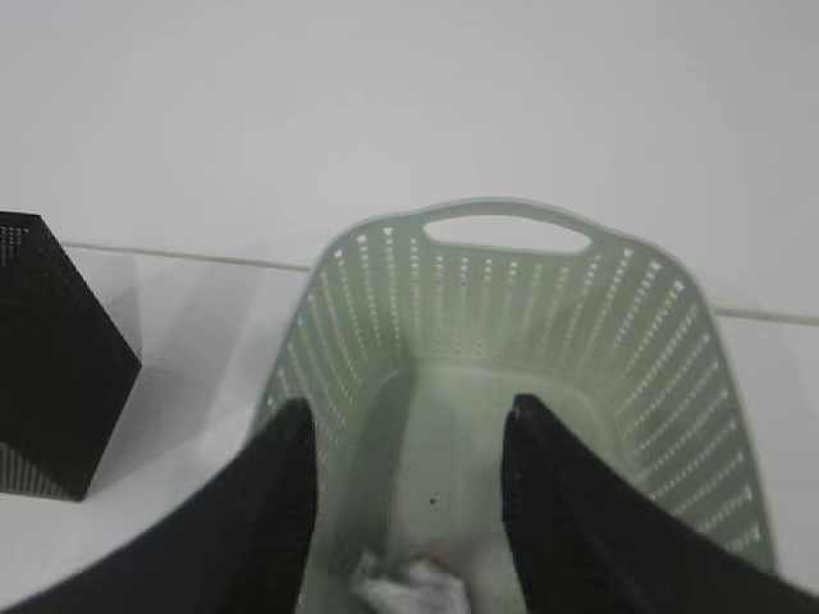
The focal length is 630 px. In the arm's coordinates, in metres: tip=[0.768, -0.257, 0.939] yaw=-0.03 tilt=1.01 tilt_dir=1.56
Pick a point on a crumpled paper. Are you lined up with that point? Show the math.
Crumpled paper: at (410, 591)
Spot straight below the gripper: (411, 562)
Error right in the image ≈ -0.001 m
Error up in the image ≈ -0.010 m
Image right, in the arm's axes = (cos(yaw), sin(yaw)) = (cos(-0.03), sin(-0.03)) = (1.000, -0.030)
Image up, in the arm's axes = (-sin(yaw), cos(yaw)) = (0.030, 1.000)
Move = error right × image right + error up × image up = -0.001 × (1.000, -0.030) + (-0.010) × (0.030, 1.000) = (-0.001, -0.010) m
New position = tip + move = (0.768, -0.257) + (-0.001, -0.010) = (0.767, -0.267) m
Distance to move = √((-0.001)² + (-0.010)²) = 0.010 m
Lined up (within 0.02 m)? 0.010 < 0.02, so yes
